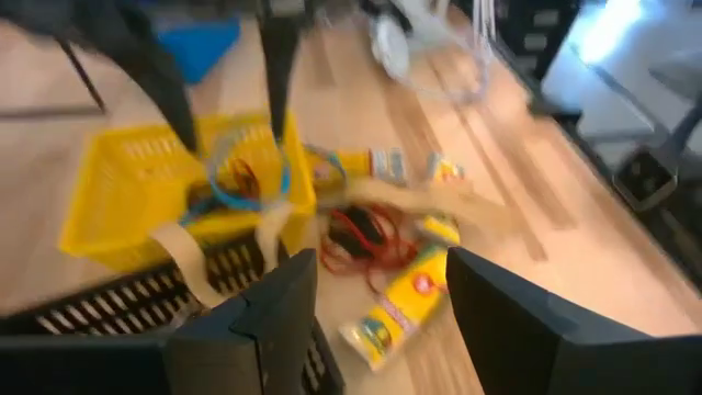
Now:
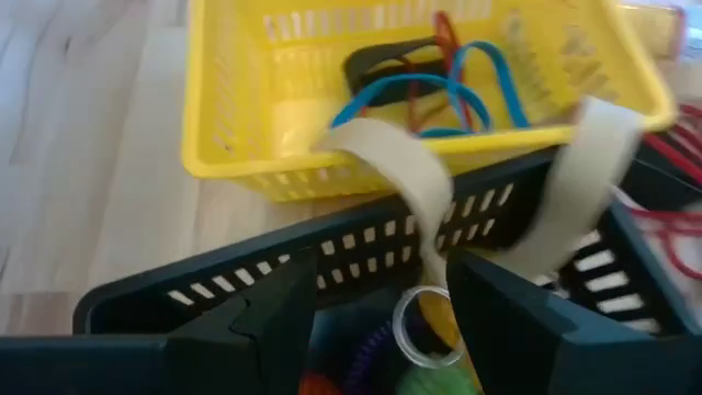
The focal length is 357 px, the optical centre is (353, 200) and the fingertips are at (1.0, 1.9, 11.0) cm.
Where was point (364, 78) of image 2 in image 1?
[195, 198]
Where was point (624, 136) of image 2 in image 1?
[281, 218]
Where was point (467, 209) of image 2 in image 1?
[226, 264]
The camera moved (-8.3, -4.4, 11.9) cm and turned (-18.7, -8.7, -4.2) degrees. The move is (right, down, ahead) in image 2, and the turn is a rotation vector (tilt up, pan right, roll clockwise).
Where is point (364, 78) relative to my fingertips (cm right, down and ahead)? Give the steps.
Match in image 1: (195, 198)
Lens distortion: small
Without the rotation = (195, 198) rotated by (18.7, 8.7, 4.2) degrees = (254, 70)
Parallax in x = 254 - 364 = -110 px
Pixels from centre = 254 - 353 = -99 px
Depth = (focal length * move right - pixels from centre * move ahead) / parallax = (357 * (-8.3) - (-99) * 11.9) / (-110) = (-2963.1 - (-1178.1)) / (-110) = -1785 / (-110) = 16.2 cm
Right of the camera = (x - centre x) * depth / focal length = (364 - 353) * 16.2 / 357 = 0.5 cm
Down from the camera = (y - centre y) * depth / focal length = (78 - 200) * 16.2 / 357 = -5.5 cm
Offset = (right, down, depth) - fingertips = (0.5, -5.5, 16.2) - (1.0, 1.9, 11.0) = (-0.5, -7.4, 5.2) cm
Between the fingers? no
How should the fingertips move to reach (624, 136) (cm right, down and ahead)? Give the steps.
Match in image 1: (281, 218)
Lens distortion: small
Without the rotation = (281, 218) rotated by (18.7, 8.7, 4.2) degrees = (338, 96)
Parallax in x = 338 - 624 = -286 px
Pixels from centre = 338 - 353 = -15 px
Depth = (focal length * move right - pixels from centre * move ahead) / parallax = (357 * (-8.3) - (-15) * 11.9) / (-286) = (-2963.1 - (-178.5)) / (-286) = -2784.6 / (-286) = 9.7 cm
Right of the camera = (x - centre x) * depth / focal length = (624 - 353) * 9.7 / 357 = 7.4 cm
Down from the camera = (y - centre y) * depth / focal length = (136 - 200) * 9.7 / 357 = -1.7 cm
Offset = (right, down, depth) - fingertips = (7.4, -1.7, 9.7) - (1.0, 1.9, 11.0) = (6.4, -3.6, -1.3) cm
Between the fingers? no
